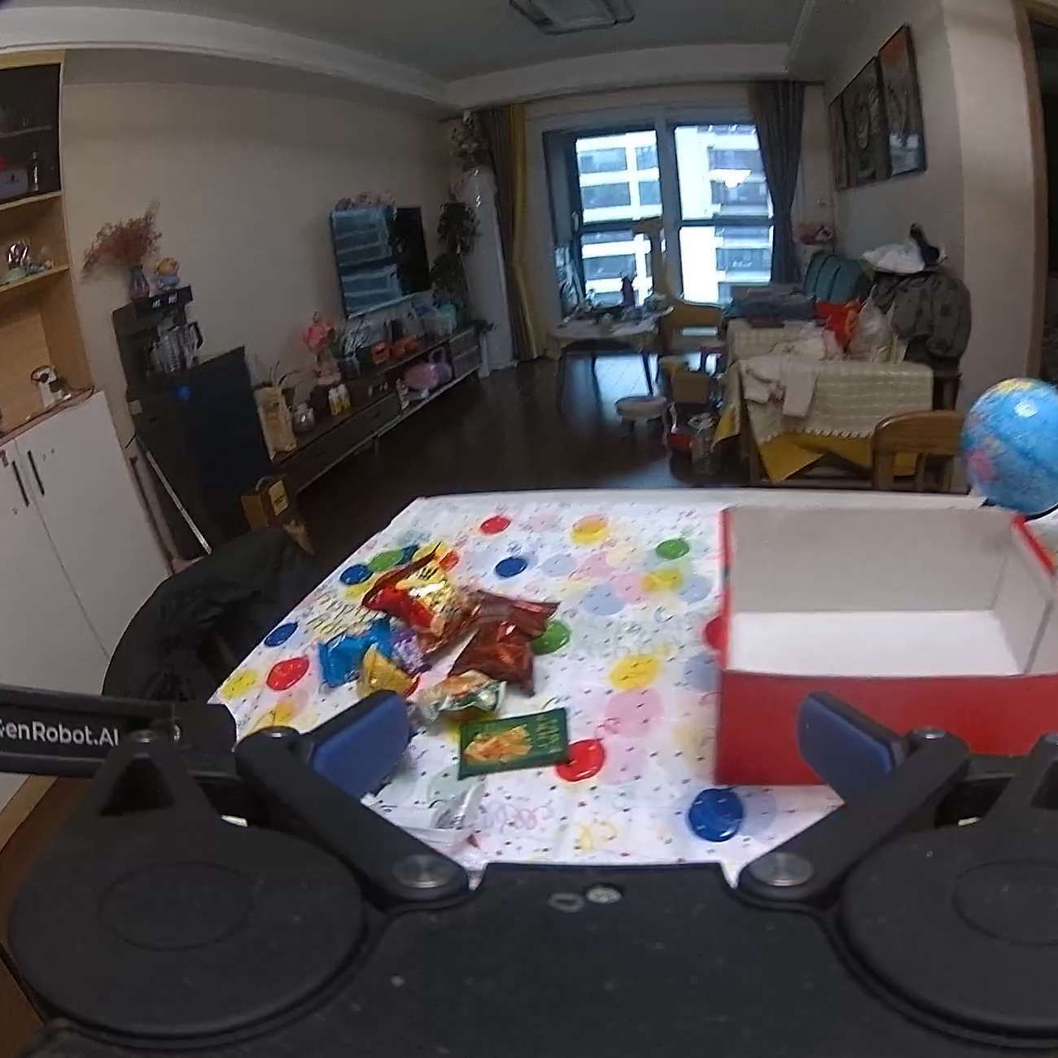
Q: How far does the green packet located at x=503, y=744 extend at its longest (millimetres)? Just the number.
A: 82
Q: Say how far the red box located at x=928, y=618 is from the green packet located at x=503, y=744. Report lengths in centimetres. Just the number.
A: 39.4
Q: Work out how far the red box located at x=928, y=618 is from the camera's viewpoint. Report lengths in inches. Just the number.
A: 20.1
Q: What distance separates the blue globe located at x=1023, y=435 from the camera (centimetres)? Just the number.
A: 45.9
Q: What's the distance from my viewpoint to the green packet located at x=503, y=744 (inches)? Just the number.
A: 16.7
